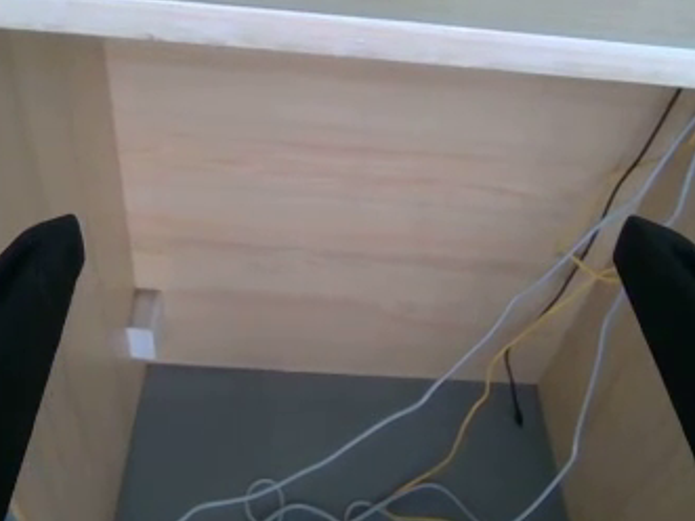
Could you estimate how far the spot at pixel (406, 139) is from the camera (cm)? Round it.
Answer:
About 95cm.
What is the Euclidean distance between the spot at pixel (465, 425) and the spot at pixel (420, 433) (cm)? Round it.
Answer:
Looks like 8cm.
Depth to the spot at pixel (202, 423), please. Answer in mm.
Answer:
The spot at pixel (202, 423) sits about 1223mm away.
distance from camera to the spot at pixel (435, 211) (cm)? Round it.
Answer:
Roughly 104cm from the viewpoint.
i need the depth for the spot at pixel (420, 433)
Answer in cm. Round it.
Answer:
I'd say 126cm.
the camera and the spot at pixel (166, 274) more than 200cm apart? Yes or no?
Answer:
no
